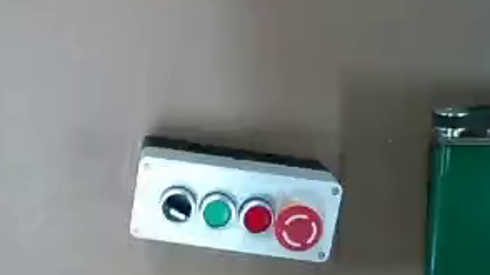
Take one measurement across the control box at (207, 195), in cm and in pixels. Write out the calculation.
True size: about 17.1 cm
Opposite edges: (135, 185), (338, 214)
Size in pixels = sqrt((338 - 135)^2 + (214 - 185)^2) = 205 px
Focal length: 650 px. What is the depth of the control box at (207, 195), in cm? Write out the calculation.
Depth = focal length * true size / size in pixels = 650 * 17.1 / 205 = 54.2 cm
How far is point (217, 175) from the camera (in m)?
0.534
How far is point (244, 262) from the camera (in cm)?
61.8
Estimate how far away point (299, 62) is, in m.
0.585
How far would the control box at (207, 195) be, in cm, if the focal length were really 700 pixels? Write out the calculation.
Depth = focal length * true size / size in pixels = 700 * 17.1 / 205 = 58.4 cm
